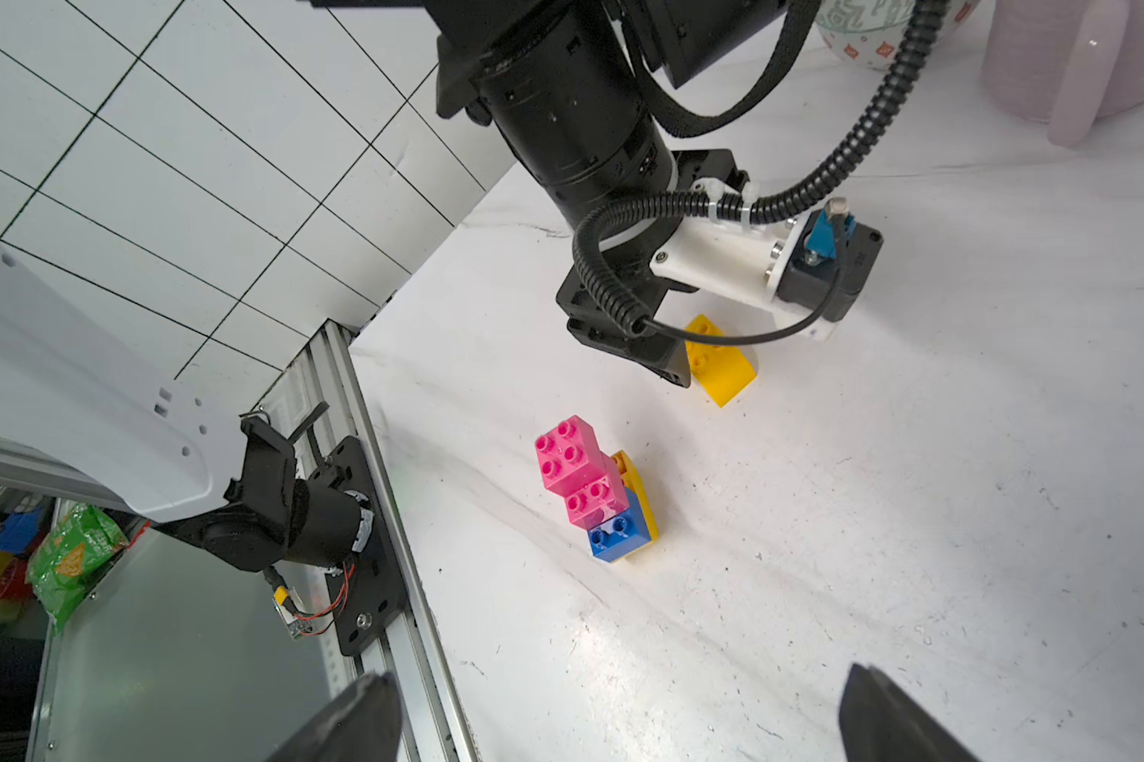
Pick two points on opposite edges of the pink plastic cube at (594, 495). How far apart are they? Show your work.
True size: about 3.5 cm
Edges: (567, 511), (621, 481)
Size in the image = sqrt((621 - 567)^2 + (511 - 481)^2) = 62 px
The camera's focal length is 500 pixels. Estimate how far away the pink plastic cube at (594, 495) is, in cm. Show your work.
Depth = focal length * true size / size in the image = 500 * 3.5 / 62 = 28.2 cm
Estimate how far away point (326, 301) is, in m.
0.620
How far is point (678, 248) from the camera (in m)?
0.246
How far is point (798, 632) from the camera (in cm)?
26.6
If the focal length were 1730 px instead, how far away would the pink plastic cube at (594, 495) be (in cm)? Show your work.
Depth = focal length * true size / size in the image = 1730 * 3.5 / 62 = 97.7 cm
